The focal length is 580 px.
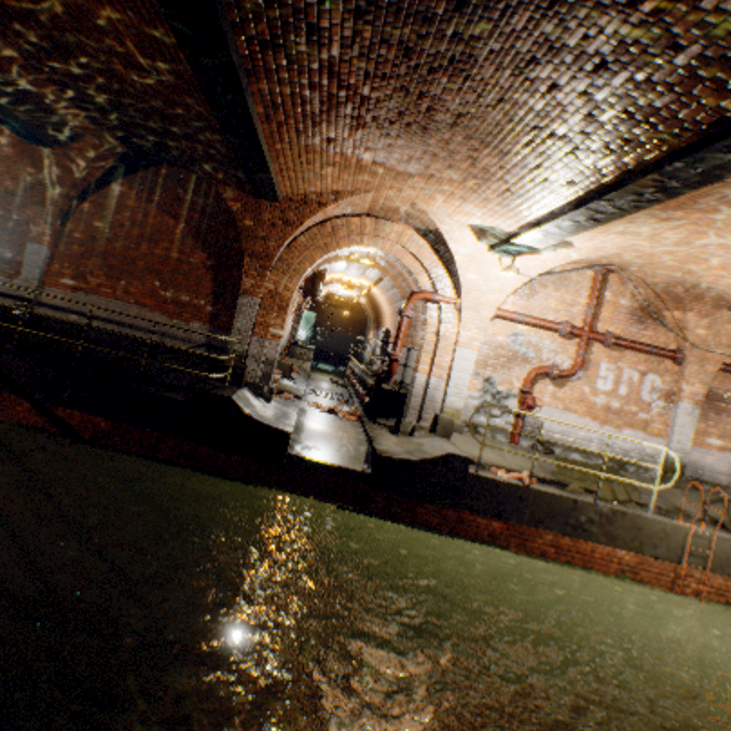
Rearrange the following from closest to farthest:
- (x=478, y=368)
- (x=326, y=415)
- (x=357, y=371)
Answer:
1. (x=478, y=368)
2. (x=326, y=415)
3. (x=357, y=371)

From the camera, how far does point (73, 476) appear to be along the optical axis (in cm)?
1074

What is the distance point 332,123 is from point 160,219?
6727mm

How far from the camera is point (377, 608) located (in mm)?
11340

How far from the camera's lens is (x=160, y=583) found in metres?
11.0

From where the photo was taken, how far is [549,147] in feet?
22.4

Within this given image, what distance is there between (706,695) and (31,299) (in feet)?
51.1

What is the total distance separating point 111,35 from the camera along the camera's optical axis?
6.21m

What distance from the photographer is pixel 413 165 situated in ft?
29.5

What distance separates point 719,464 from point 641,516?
380 cm

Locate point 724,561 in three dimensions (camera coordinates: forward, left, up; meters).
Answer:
(11.71, -6.43, -3.46)

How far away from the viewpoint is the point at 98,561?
1088 centimetres

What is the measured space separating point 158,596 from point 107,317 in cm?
601

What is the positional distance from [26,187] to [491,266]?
1075cm

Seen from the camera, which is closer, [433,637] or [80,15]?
[80,15]

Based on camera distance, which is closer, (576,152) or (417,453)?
(576,152)

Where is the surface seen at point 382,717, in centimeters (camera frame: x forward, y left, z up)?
(1112, -22, -615)

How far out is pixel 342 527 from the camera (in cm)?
1140

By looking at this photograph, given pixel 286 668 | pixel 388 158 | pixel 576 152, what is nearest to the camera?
pixel 576 152

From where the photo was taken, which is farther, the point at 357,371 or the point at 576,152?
the point at 357,371

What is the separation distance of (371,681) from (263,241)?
8.88 meters

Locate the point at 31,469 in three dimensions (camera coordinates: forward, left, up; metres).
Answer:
(10.67, 6.36, -1.94)

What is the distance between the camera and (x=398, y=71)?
19.4 ft
